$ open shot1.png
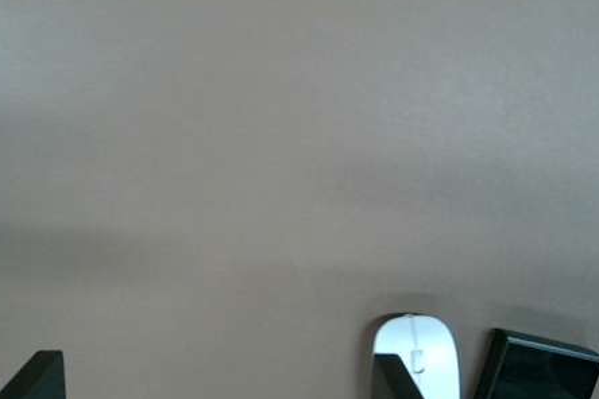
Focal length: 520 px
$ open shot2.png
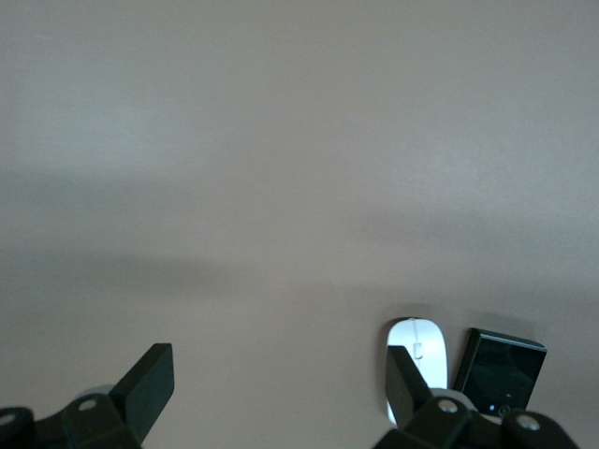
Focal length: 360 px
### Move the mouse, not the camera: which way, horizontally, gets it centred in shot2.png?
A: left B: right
A

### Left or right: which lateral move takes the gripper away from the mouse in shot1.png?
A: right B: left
B

